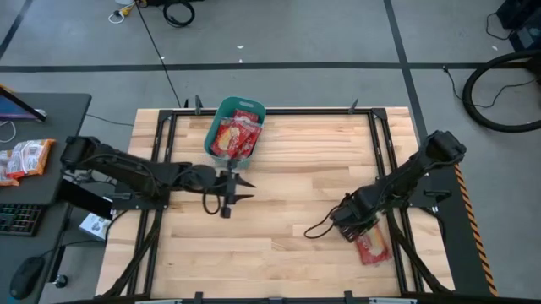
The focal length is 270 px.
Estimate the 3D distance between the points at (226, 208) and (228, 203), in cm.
1.8
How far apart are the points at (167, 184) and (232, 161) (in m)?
0.193
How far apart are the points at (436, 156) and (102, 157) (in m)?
0.857
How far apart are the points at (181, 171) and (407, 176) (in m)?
0.607
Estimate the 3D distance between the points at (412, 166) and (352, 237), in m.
0.329
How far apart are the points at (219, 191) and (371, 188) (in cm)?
42.9
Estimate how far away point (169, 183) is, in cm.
73.2
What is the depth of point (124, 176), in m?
0.828
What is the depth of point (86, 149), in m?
0.707
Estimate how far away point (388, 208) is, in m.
0.909
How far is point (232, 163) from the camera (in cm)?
81.0
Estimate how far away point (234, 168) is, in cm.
80.9
